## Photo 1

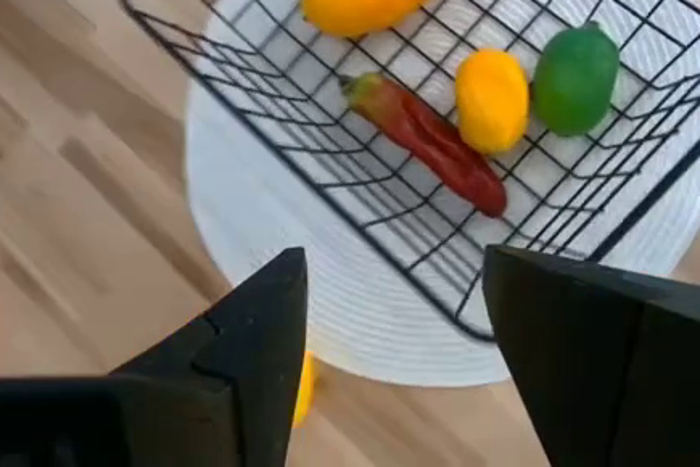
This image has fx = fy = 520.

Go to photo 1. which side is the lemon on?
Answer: right
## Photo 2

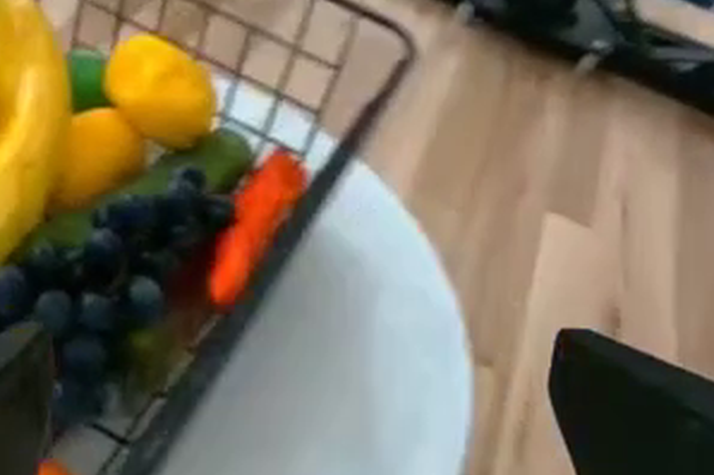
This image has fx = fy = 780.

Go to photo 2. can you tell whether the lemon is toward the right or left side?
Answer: left
